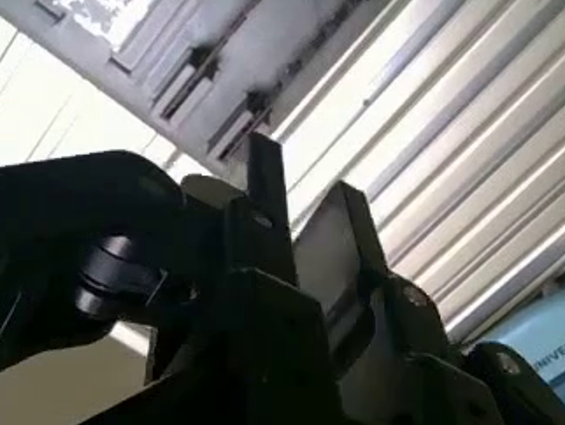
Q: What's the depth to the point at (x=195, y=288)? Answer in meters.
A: 0.108 m
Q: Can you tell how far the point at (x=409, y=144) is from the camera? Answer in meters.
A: 0.382 m
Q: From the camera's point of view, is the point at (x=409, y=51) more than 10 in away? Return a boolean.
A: true
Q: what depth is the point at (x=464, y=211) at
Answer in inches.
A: 15.8 in
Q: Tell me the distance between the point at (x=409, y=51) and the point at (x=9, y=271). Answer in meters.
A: 0.301 m
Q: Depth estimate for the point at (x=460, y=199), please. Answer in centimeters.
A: 39.7 cm
